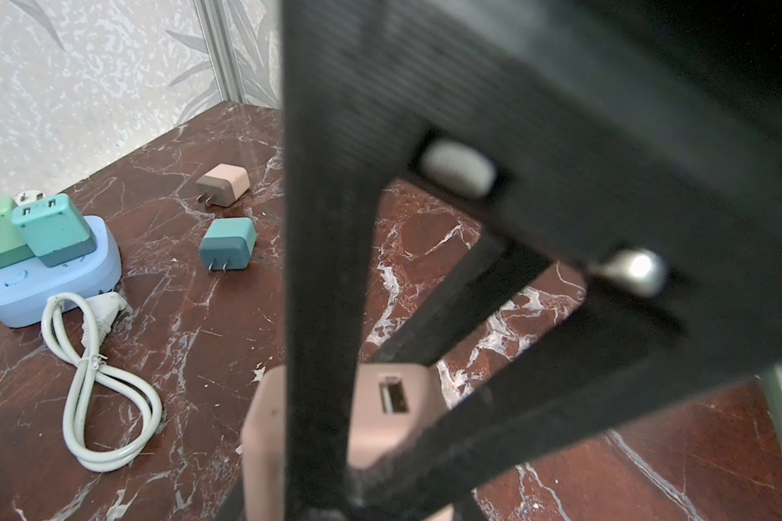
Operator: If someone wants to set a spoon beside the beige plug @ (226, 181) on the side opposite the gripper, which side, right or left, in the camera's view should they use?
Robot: left
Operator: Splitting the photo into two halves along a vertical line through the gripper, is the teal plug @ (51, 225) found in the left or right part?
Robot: left
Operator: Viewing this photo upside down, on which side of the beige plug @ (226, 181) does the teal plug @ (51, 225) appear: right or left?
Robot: right
